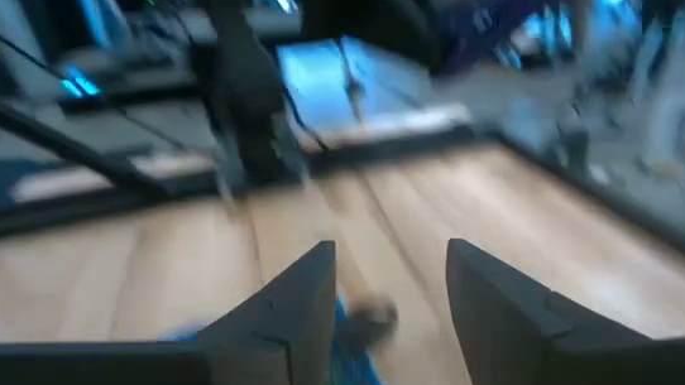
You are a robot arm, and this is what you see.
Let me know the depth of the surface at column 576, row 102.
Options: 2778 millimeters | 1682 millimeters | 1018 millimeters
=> 2778 millimeters
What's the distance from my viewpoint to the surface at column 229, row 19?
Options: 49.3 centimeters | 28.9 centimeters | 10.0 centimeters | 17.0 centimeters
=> 49.3 centimeters
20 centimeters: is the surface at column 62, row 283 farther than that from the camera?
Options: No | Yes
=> Yes
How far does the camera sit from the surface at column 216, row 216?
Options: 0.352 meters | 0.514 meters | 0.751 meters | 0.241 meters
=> 0.514 meters
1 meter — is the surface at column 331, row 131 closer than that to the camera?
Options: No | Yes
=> Yes
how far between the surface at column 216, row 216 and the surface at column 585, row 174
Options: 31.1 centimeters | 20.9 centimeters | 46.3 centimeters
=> 46.3 centimeters
